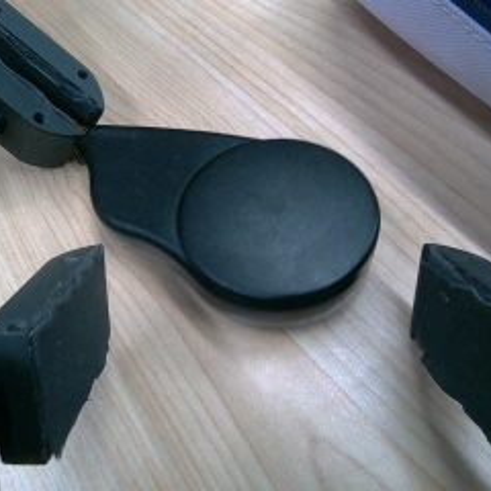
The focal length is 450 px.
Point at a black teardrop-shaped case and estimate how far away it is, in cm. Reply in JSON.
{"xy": [256, 209], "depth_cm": 10.8}
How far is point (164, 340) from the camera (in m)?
0.109
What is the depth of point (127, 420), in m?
0.100
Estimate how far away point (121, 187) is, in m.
0.119
